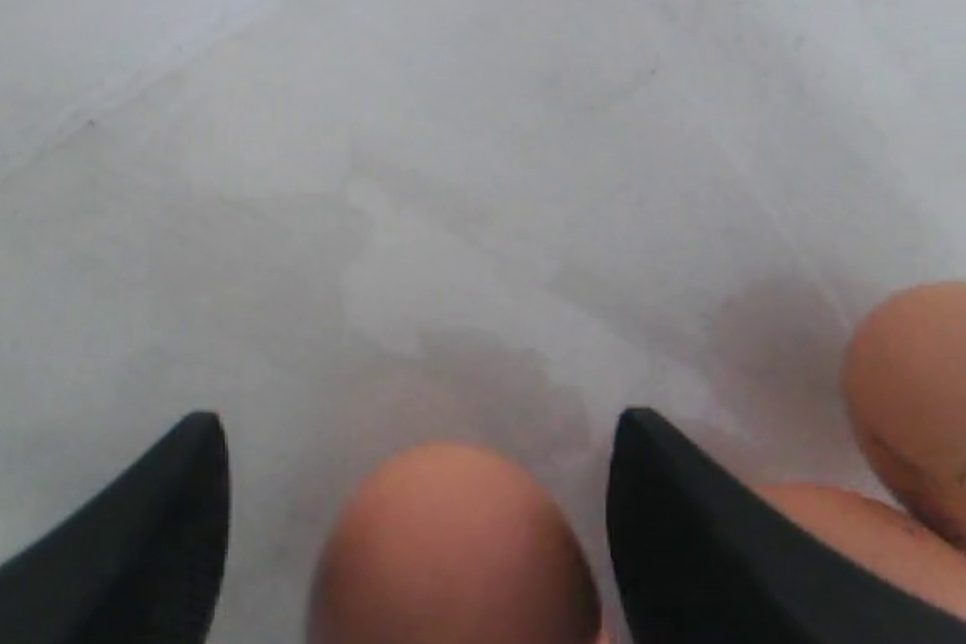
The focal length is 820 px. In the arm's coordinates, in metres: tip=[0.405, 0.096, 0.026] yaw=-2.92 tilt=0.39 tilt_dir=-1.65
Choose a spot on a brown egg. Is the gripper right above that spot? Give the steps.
Brown egg: pixel (453, 581)
Where the gripper would land: (422, 468)
Offset right in the image ≈ 0.001 m
Offset up in the image ≈ -0.008 m
Image right, in the arm's axes = (cos(yaw), sin(yaw)) = (cos(-2.92), sin(-2.92)) = (-0.976, -0.220)
Image up, in the arm's axes = (-sin(yaw), cos(yaw)) = (0.220, -0.976)
Move = offset right * image right + offset up * image up = 0.001 * (-0.976, -0.220) + (-0.008) * (0.220, -0.976) = (-0.003, 0.008) m
New position = tip + move = (0.405, 0.096) + (-0.003, 0.008) = (0.402, 0.104) m
Length of the move = sqrt((-0.003)^2 + 0.008^2) = 0.009 m
Lined up (within 0.02 m)? 0.009 < 0.02, so yes
